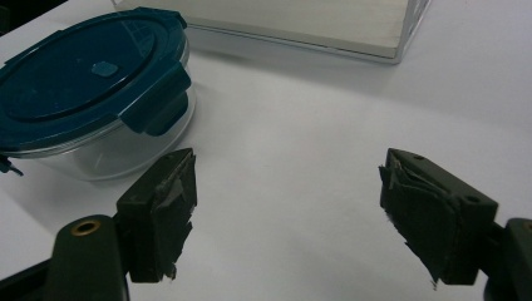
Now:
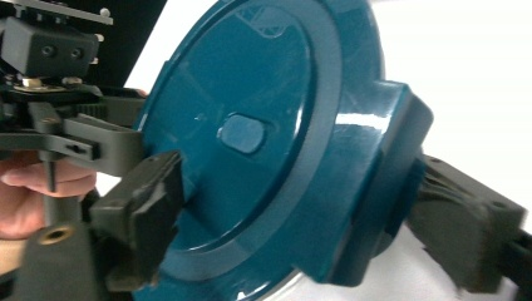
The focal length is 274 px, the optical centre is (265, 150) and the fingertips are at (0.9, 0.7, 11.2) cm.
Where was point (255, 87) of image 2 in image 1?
[117, 52]
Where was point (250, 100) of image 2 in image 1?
[114, 57]
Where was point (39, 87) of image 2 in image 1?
out of view
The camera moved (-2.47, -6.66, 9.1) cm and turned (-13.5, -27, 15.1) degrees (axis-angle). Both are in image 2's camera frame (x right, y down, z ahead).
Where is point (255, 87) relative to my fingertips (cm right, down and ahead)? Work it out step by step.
Same point in image 1: (117, 52)
Lens distortion: small
Without the rotation = (117, 52) rotated by (13.5, 27, -15.1) degrees = (224, 18)
Parallax in y = 18 - 87 = -69 px
Pixels from centre = 18 - 150 = -132 px
Depth = (focal length * move down - pixels from centre * move ahead) / parallax = (274 * (-6.66) - (-132) * 9.1) / (-69) = (-1824.84 - (-1201.2)) / (-69) = -623.64 / (-69) = 9.0 cm
Right of the camera = (x - centre x) * depth / focal length = (255 - 265) * 9.0 / 274 = -0.3 cm
Down from the camera = (y - centre y) * depth / focal length = (87 - 150) * 9.0 / 274 = -2.1 cm
Offset = (right, down, depth) - fingertips = (-0.3, -2.1, 9.0) - (0.9, 0.7, 11.2) = (-1.2, -2.8, -2.2) cm
If I closed now, would that point be between the fingertips? no
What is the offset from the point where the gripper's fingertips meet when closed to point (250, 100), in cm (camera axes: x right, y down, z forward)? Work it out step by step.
Same point in image 1: (114, 57)
Lens distortion: small
Without the rotation = (114, 57) rotated by (13.5, 27, -15.1) degrees = (224, 24)
Parallax in y = 24 - 100 = -76 px
Pixels from centre = 24 - 150 = -126 px
Depth = (focal length * move down - pixels from centre * move ahead) / parallax = (274 * (-6.66) - (-126) * 9.1) / (-76) = (-1824.84 - (-1146.6)) / (-76) = -678.24 / (-76) = 8.9 cm
Right of the camera = (x - centre x) * depth / focal length = (250 - 265) * 8.9 / 274 = -0.5 cm
Down from the camera = (y - centre y) * depth / focal length = (100 - 150) * 8.9 / 274 = -1.6 cm
Offset = (right, down, depth) - fingertips = (-0.5, -1.6, 8.9) - (0.9, 0.7, 11.2) = (-1.4, -2.3, -2.3) cm
If I closed now, would that point be between the fingertips? no
